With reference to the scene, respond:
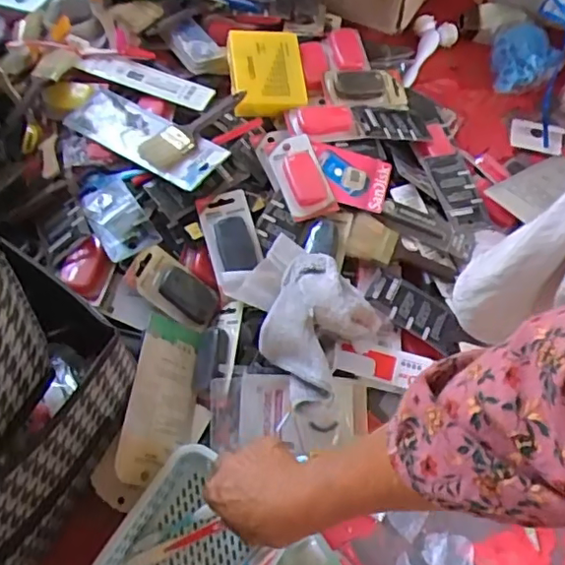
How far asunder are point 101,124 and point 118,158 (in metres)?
0.06

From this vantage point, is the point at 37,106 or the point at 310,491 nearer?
the point at 310,491

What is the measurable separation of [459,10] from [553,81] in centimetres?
25.0

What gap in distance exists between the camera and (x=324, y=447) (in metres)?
0.59

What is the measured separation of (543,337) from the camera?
0.27 metres

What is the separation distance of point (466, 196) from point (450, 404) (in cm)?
45.8

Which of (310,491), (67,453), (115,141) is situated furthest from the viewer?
(115,141)

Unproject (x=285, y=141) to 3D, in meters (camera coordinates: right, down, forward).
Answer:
(0.004, -0.169, 0.704)

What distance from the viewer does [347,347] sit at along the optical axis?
1.974ft

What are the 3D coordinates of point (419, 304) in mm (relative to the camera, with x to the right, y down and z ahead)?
(153, 25, 656)

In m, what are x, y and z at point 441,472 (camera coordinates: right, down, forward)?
(0.084, 0.100, 0.311)

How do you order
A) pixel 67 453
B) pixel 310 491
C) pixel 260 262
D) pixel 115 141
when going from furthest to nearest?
pixel 115 141 → pixel 260 262 → pixel 67 453 → pixel 310 491

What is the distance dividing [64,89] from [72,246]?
0.806 feet

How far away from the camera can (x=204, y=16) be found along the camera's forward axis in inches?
31.37

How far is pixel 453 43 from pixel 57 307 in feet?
2.28

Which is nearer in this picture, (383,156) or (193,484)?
(193,484)

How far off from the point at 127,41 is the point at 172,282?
357 millimetres

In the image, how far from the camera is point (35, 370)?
46.0 cm

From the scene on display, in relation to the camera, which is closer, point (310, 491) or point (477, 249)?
point (310, 491)

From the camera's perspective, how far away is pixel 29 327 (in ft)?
1.39

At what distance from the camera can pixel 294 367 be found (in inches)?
21.96

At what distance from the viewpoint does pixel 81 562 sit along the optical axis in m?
0.57

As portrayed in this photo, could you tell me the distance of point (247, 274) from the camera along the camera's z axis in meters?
0.62
